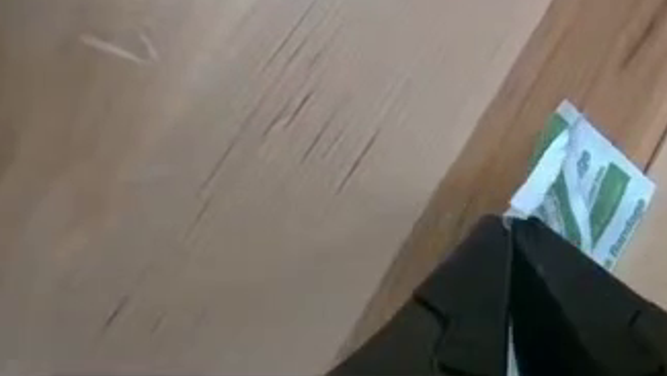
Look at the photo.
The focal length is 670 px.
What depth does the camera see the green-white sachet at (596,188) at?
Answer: 12.8 centimetres.
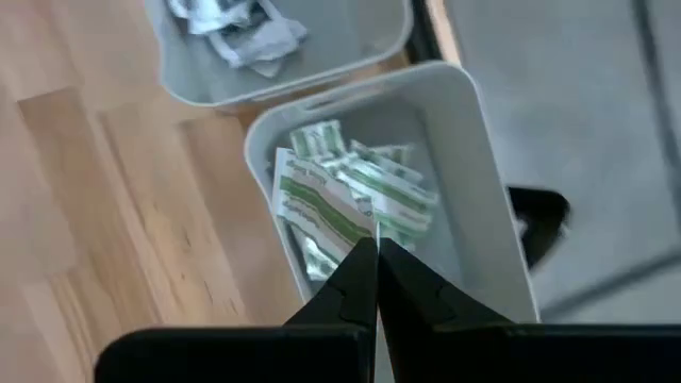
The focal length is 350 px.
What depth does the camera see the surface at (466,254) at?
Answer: 27.0 centimetres.
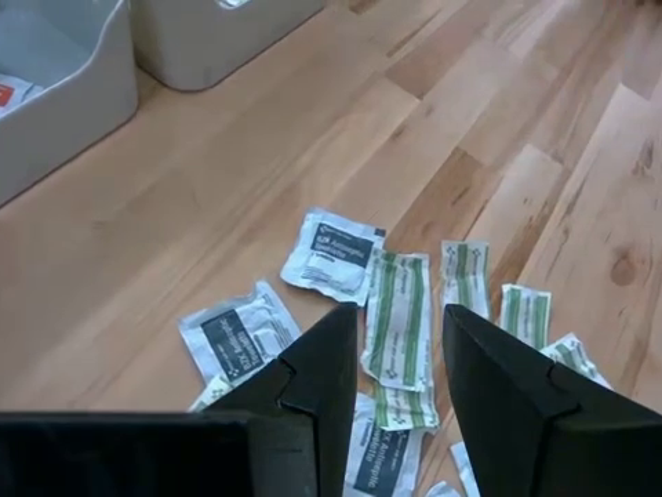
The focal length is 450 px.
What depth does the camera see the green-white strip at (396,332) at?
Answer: 25.8 centimetres.
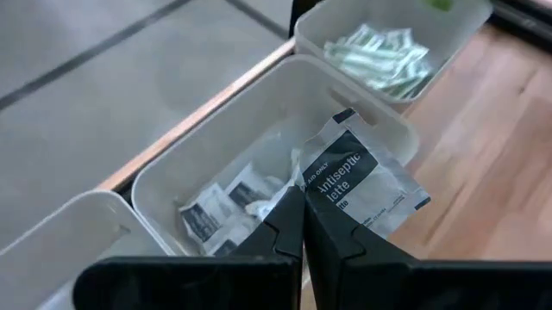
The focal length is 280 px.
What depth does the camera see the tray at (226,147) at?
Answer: 26.8 centimetres.
